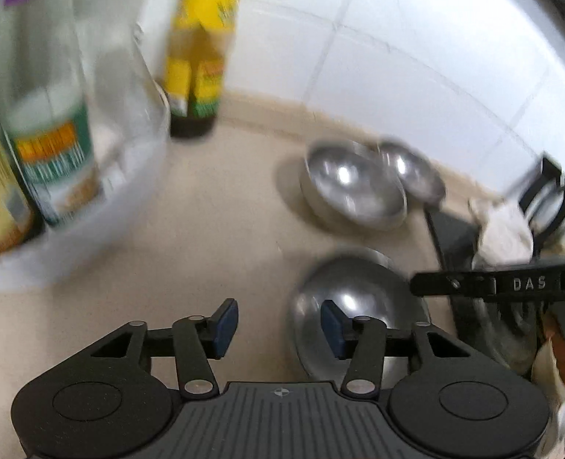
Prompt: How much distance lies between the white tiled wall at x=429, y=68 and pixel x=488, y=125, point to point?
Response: 158 mm

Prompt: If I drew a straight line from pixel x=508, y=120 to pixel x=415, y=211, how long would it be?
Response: 259 mm

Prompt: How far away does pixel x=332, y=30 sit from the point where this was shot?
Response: 267 mm

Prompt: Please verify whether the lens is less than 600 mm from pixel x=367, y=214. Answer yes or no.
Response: yes

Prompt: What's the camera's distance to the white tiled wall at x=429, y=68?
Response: 292 mm

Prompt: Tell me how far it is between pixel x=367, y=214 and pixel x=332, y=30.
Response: 226 mm

